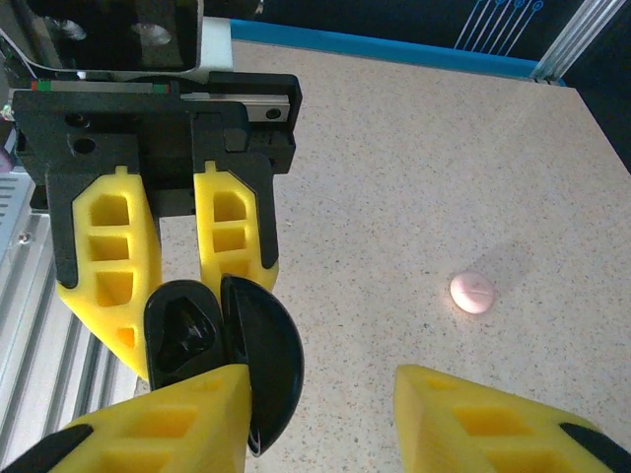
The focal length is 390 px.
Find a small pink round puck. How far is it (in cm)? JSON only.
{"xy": [472, 293], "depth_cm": 41.5}
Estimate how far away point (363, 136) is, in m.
0.540
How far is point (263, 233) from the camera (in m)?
0.128
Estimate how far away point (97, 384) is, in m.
0.321
